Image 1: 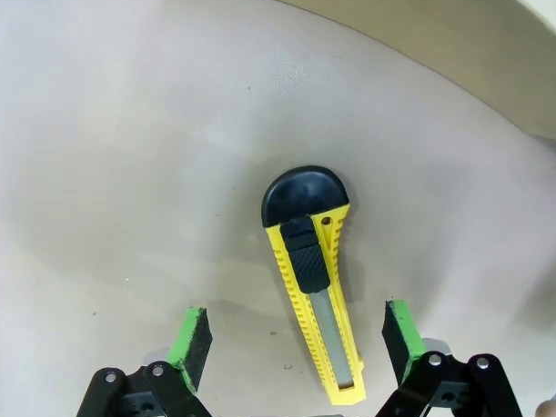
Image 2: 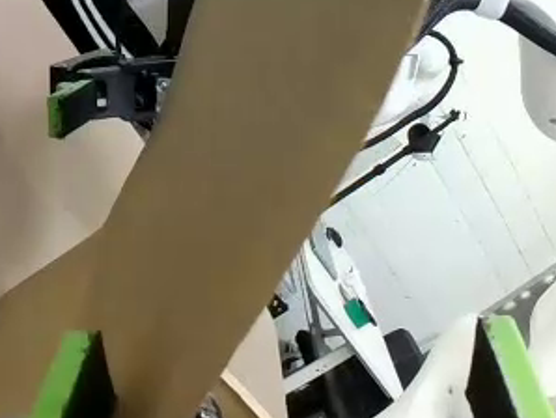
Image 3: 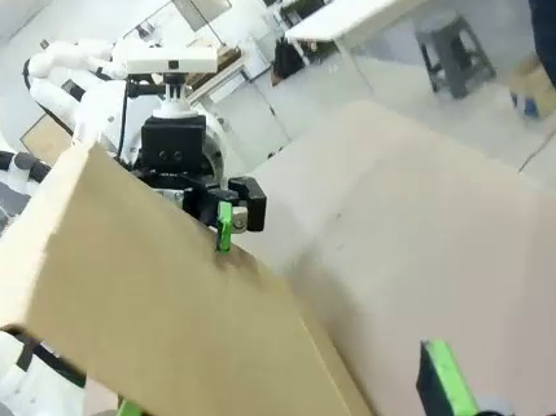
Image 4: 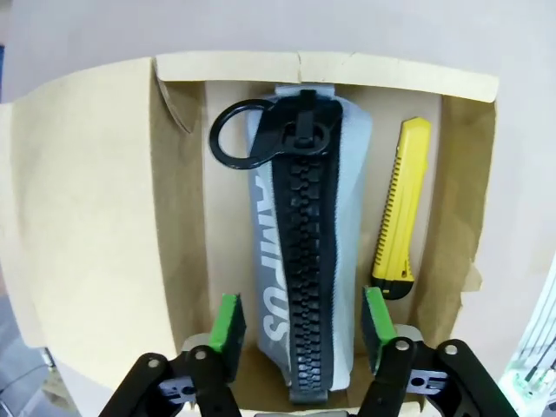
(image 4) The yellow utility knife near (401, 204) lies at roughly 0.226 m from the camera.
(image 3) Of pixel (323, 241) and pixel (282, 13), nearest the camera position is pixel (323, 241).
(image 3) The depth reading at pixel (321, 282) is 0.490 m.
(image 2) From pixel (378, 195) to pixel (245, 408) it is 3.259 m.
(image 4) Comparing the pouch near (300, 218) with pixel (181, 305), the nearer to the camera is the pouch near (300, 218).
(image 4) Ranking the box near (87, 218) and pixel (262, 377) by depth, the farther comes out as pixel (262, 377).
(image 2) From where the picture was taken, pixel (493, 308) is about 3.952 m away.
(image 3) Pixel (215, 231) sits 0.342 m from the camera.
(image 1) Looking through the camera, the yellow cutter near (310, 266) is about 0.140 m away.
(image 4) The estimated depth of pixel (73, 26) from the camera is 0.203 m.
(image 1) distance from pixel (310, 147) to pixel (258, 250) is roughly 0.053 m
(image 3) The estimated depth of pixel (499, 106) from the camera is 2.026 m.
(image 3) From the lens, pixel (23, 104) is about 5.217 m away.
